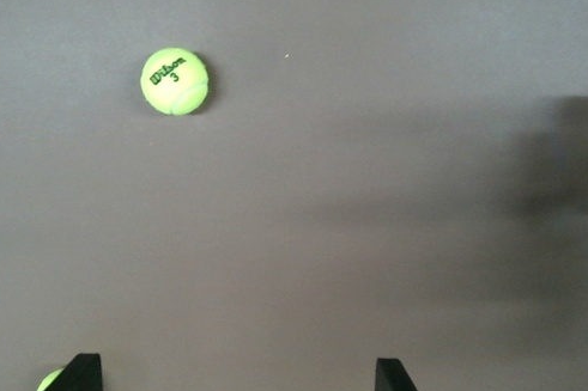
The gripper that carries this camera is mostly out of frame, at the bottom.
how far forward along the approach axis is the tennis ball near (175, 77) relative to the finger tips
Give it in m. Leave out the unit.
0.311

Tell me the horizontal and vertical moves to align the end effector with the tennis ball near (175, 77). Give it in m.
left: 0.082, then up: 0.166

